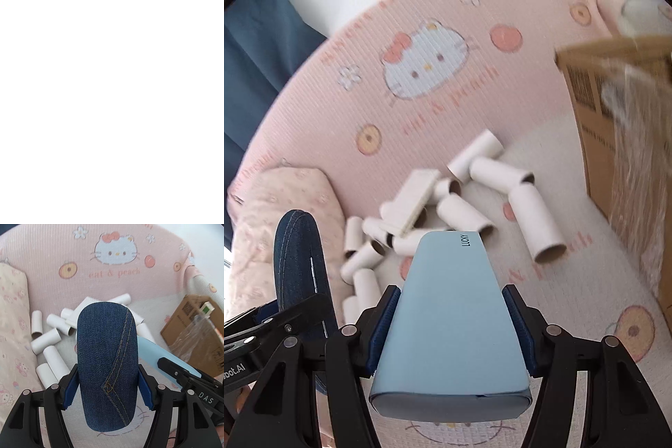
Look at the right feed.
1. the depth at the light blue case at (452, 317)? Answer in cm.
8.7 cm
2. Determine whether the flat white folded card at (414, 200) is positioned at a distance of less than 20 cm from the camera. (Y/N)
N
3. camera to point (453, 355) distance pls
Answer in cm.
6.6 cm
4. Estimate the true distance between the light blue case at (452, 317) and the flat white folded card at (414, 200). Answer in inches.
11.3 in
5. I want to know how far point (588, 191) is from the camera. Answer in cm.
22.9 cm
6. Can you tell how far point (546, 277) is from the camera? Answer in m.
0.218 m
